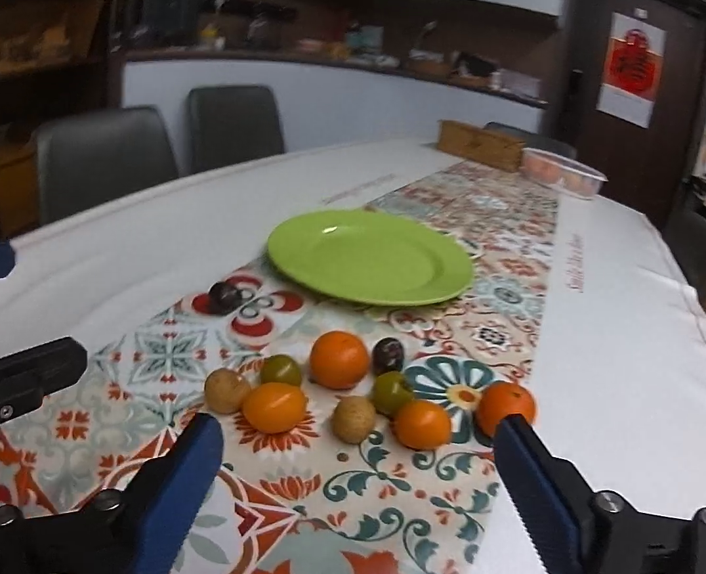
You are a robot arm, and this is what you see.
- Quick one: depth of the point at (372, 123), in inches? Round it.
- Depth: 83 inches.
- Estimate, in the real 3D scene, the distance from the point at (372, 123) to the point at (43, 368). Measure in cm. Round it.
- 221 centimeters
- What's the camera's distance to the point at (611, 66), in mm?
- I'd say 1783 millimeters.
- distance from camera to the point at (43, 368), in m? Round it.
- It's 0.10 meters away.
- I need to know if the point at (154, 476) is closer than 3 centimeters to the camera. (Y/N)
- N
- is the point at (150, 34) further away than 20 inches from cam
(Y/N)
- Y
